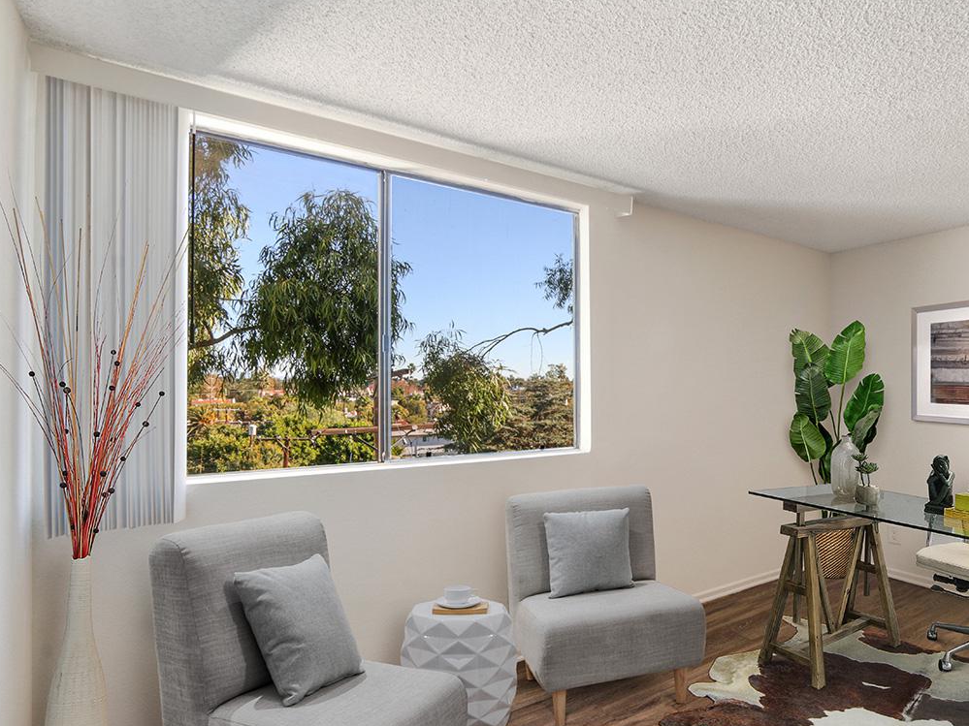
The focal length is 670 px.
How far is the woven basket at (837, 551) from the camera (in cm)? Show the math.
Opposite edges: (835, 530), (835, 579)
True span ≈ 28.8 cm
Span in the image = 579 - 530 = 49 px
Depth = focal length × true span / span in the image = 670 × 28.8 / 49 = 393.8 cm
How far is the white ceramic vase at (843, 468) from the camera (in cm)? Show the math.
Opposite edges: (845, 435), (845, 500)
True span ≈ 34.5 cm
Span in the image = 500 - 435 = 65 px
Depth = focal length × true span / span in the image = 670 × 34.5 / 65 = 355.6 cm
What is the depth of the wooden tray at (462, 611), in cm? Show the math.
Opposite edges: (431, 610), (489, 606)
True span ≈ 24.0 cm
Span in the image = √((489 - 431)² + (610 - 606)²) = 58 px
Depth = focal length × true span / span in the image = 670 × 24.0 / 58 = 277.2 cm
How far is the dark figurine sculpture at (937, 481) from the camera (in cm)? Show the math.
Opposite edges: (942, 454), (939, 514)
True span ≈ 29.1 cm
Span in the image = √((942 - 939)² + (514 - 454)²) = 60 px
Depth = focal length × true span / span in the image = 670 × 29.1 / 60 = 324.9 cm
